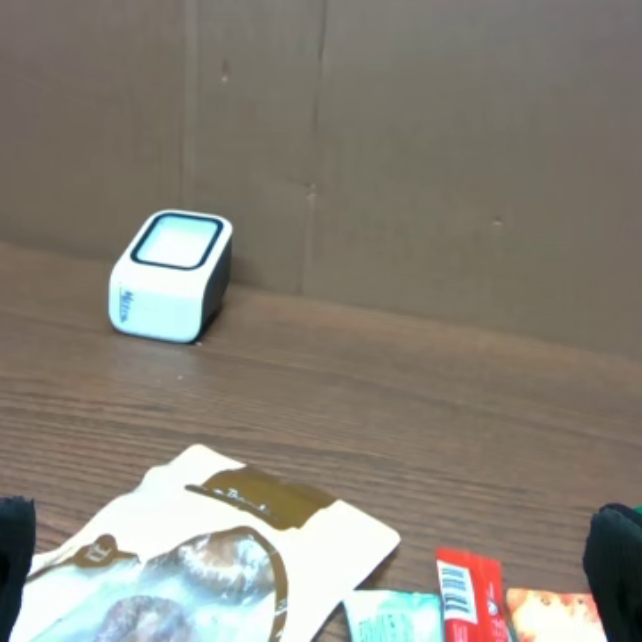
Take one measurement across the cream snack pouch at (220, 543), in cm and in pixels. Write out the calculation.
Real size ≈ 17.8 cm
Opposite edges: (65, 543), (396, 543)
Size in the image = 396 − 65 = 331 px
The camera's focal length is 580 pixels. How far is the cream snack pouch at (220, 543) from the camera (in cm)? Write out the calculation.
Depth = focal length × real size / size in the image = 580 × 17.8 / 331 = 31.2 cm
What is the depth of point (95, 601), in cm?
26.6
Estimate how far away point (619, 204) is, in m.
0.531
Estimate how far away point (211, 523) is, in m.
0.298
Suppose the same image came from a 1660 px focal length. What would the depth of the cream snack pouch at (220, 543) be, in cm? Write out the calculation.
Depth = focal length × real size / size in the image = 1660 × 17.8 / 331 = 89.3 cm
